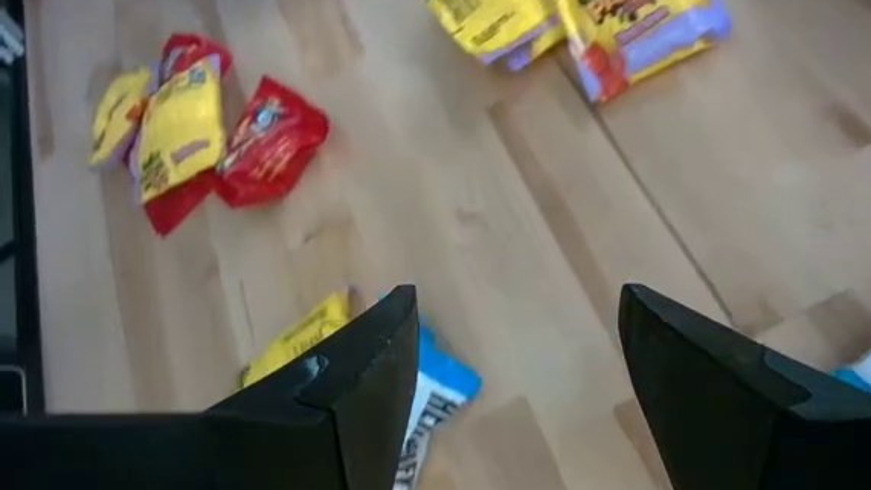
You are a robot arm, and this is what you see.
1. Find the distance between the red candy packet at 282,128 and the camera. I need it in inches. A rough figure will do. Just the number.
11
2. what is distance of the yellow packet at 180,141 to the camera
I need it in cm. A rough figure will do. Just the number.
29
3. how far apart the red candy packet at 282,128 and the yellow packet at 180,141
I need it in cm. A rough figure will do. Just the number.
6
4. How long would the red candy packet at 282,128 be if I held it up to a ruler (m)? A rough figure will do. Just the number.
0.07
